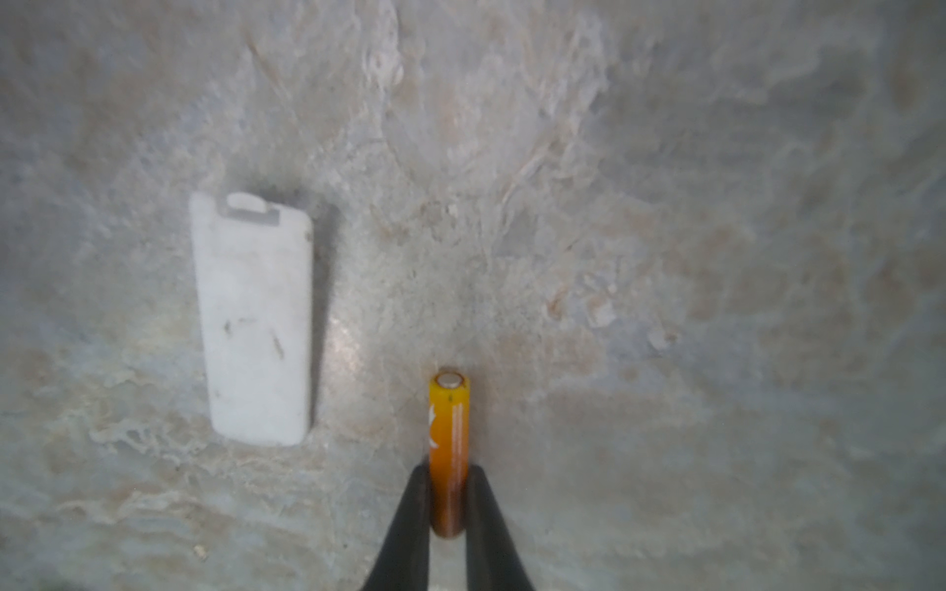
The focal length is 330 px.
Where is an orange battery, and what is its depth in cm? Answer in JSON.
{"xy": [448, 384], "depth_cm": 8.2}
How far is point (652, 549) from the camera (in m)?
0.102
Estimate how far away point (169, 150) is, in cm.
7.4
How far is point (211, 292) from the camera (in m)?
0.074
